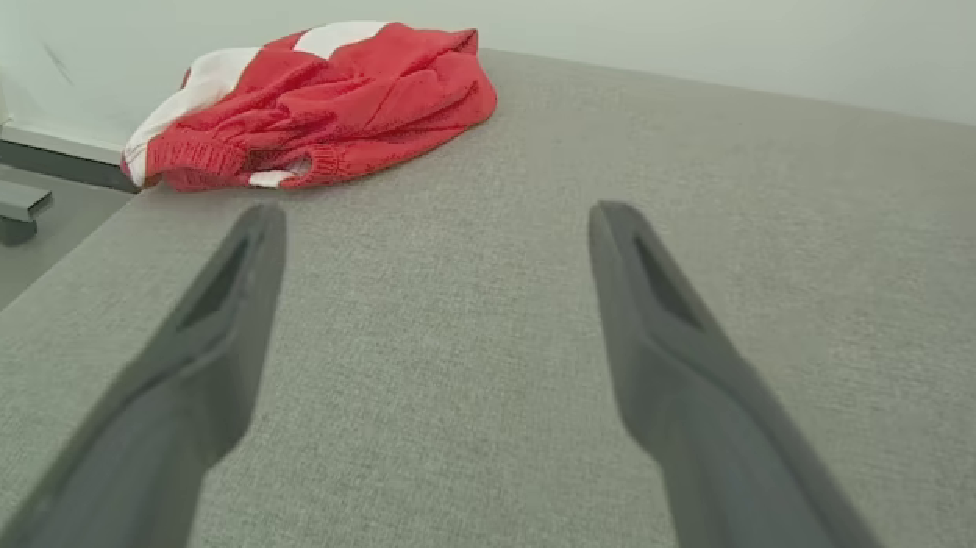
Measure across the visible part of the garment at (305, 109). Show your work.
Real size ≈ 20.8 cm
Edges: (125, 151), (481, 69)
Size in the image = √((481 − 125)² + (151 − 69)²) = 365 px
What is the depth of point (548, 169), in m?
0.411
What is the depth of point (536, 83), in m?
0.520
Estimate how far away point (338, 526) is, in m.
0.251
